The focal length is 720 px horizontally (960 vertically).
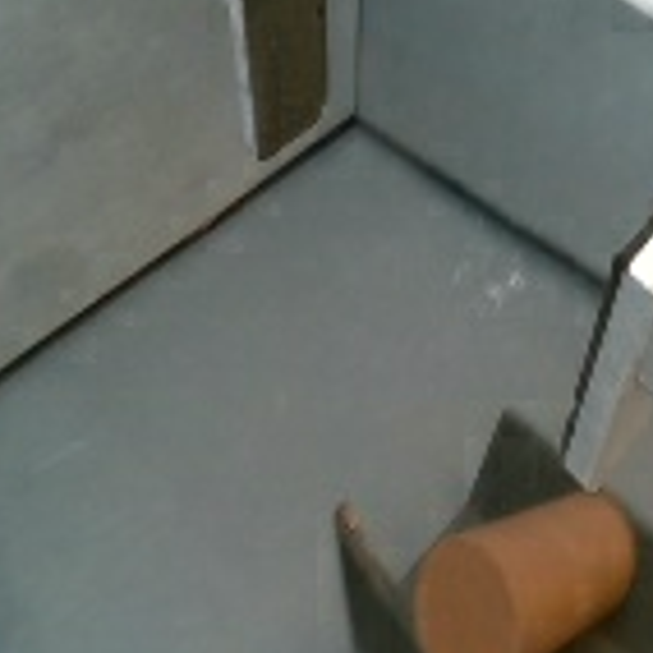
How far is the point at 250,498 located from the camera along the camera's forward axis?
37.1cm

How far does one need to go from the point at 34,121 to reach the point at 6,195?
0.039 m

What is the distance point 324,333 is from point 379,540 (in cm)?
12.0

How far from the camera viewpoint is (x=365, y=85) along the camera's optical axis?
0.556m

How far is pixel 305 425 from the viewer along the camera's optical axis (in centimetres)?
39.6

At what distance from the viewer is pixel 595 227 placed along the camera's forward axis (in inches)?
16.75

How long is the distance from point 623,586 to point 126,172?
0.356m

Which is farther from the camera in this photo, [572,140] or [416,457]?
[572,140]

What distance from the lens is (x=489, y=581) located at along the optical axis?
0.723 feet

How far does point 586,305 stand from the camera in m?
0.423

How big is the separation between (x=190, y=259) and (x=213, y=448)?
132 mm

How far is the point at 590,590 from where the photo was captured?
25.4 centimetres

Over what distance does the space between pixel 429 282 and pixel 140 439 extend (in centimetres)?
18.7

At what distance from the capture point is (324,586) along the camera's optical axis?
1.101 ft

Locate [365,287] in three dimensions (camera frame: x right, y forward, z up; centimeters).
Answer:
(2.5, 45.6, 1.8)

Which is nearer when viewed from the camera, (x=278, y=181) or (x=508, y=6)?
(x=508, y=6)

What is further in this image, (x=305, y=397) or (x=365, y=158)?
(x=365, y=158)

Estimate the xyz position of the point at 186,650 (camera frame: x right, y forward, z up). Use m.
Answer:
(-0.064, 0.325, -0.111)

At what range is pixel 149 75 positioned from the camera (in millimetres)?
495

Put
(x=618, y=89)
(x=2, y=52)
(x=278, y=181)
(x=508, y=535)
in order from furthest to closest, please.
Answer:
(x=278, y=181), (x=2, y=52), (x=618, y=89), (x=508, y=535)

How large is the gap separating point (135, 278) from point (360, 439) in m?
0.191

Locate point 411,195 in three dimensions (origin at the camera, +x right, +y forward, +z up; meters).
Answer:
(0.060, 0.507, 0.068)

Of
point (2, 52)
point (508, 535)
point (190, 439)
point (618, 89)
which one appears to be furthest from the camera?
point (2, 52)
